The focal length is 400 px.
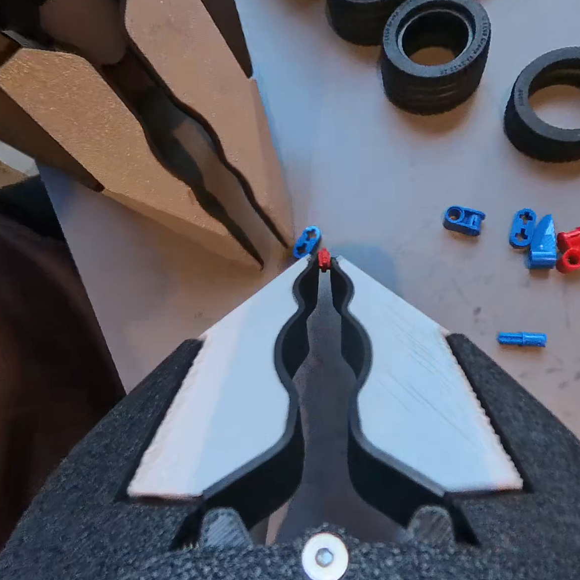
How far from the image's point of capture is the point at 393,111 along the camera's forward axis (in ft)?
0.587

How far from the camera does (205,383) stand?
0.277 feet

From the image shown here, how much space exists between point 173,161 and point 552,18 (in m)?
0.183

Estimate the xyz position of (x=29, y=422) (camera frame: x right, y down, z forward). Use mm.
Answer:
(-107, 56, 177)

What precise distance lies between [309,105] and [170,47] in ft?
0.250

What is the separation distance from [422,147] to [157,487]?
0.161m

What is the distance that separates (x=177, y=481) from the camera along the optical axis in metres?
0.066

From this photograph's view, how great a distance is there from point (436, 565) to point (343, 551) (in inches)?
0.47

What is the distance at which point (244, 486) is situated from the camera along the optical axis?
2.57 inches

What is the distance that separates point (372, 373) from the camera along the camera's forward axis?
0.084 m

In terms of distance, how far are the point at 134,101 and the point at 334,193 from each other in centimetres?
12.1

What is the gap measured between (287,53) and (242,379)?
0.179 metres

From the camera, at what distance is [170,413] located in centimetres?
7.8

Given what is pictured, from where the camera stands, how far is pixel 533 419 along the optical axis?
71mm

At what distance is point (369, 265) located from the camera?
16.5 centimetres

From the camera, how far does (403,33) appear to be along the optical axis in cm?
16.4

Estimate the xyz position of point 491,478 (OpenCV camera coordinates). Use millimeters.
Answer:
(33, 31, 62)

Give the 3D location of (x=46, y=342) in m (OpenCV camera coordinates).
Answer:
(-0.113, 0.025, 0.202)
